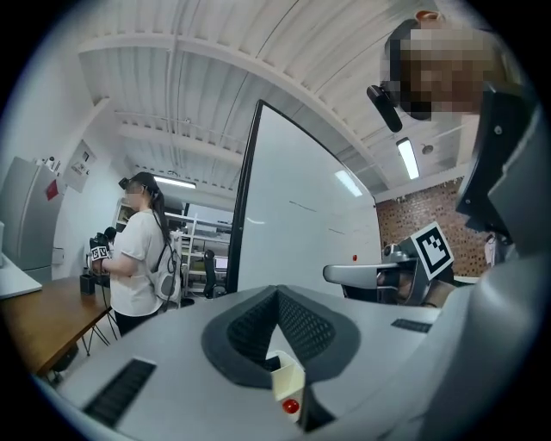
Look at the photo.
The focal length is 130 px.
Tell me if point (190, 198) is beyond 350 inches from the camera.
no
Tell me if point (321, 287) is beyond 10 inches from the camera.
yes
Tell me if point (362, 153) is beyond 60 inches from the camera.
yes
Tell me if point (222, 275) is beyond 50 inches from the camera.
yes
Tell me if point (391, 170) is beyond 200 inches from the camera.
no
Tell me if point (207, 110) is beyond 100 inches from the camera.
no
